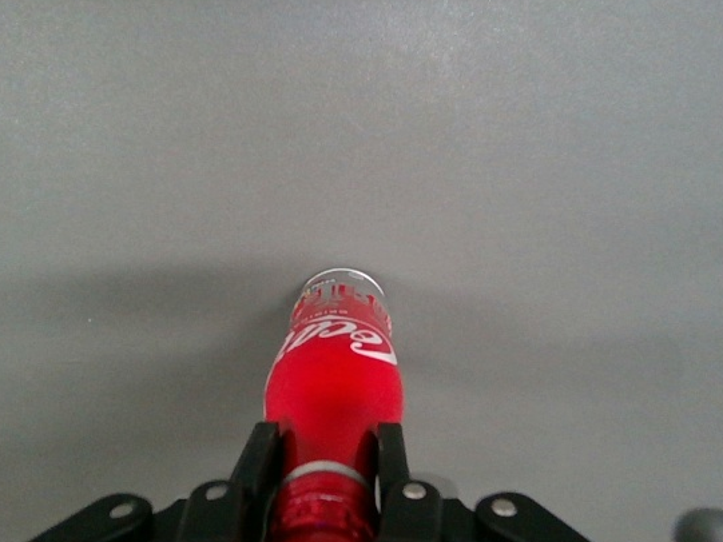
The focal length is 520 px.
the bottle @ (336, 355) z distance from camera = 17.2 cm
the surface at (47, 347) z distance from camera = 28.1 cm
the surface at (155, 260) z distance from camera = 27.5 cm
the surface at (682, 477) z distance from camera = 32.9 cm
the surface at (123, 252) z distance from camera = 27.3 cm
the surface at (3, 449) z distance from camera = 29.3 cm
